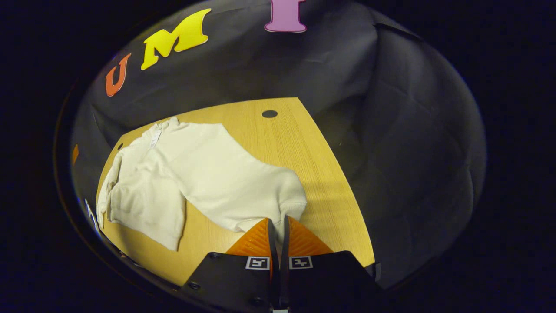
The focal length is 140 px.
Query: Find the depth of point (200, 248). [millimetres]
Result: 185
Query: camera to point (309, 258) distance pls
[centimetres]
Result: 6.5
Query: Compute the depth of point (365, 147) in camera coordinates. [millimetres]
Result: 599
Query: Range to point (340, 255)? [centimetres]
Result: 6.2
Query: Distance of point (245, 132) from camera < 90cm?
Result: yep
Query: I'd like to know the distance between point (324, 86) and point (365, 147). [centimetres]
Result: 38.6
